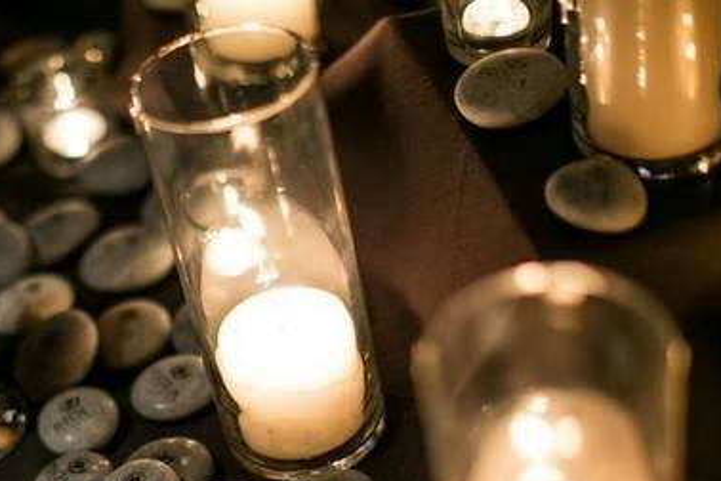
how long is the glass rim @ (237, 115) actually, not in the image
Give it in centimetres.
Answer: 7.9 centimetres
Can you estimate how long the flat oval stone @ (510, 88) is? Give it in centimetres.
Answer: 5.3 centimetres
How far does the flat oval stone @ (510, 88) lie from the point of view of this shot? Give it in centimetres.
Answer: 91.4 centimetres
